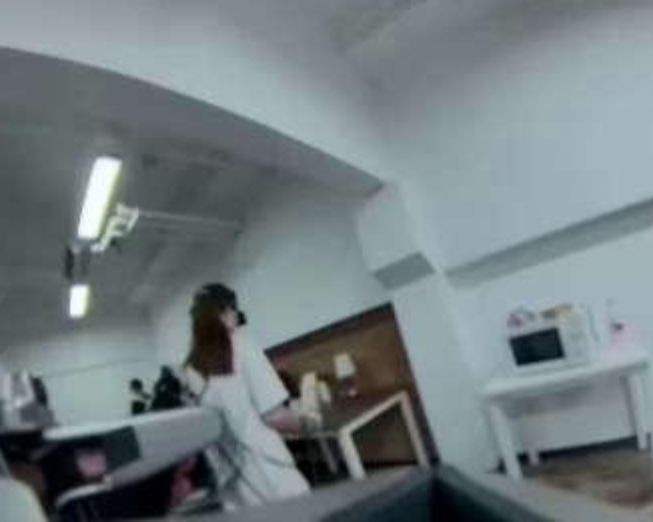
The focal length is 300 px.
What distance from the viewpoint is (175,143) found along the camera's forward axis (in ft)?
8.69

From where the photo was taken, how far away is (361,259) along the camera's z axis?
7.908ft

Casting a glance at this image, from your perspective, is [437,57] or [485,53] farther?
[437,57]

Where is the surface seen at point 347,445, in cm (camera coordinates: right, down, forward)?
(6.8, 109.0, 160.7)

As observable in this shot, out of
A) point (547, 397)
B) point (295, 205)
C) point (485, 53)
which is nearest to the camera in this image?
point (547, 397)

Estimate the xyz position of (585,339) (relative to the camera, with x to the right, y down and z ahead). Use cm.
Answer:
(111.2, 31.0, 94.4)

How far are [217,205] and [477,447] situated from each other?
370.2 centimetres

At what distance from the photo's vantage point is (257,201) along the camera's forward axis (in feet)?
11.48

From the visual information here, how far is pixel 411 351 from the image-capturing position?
1.96 meters

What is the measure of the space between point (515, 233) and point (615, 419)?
54.08 inches

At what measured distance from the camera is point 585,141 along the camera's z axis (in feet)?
4.22

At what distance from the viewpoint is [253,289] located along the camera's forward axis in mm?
3449

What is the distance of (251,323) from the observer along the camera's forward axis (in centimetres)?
347.2

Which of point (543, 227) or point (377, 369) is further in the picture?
point (377, 369)

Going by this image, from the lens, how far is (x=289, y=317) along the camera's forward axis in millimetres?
3002

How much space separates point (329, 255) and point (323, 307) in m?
0.46

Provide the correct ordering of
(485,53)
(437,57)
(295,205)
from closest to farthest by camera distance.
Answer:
(485,53) < (437,57) < (295,205)

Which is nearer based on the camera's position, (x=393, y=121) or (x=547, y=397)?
(x=547, y=397)

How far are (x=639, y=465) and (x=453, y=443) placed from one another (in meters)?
1.23

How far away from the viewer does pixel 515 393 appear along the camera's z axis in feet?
3.59

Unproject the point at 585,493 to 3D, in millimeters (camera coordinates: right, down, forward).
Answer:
(1278, 1213, 858)

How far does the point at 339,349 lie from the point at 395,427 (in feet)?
2.85

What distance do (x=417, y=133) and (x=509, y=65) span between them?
2.612 feet
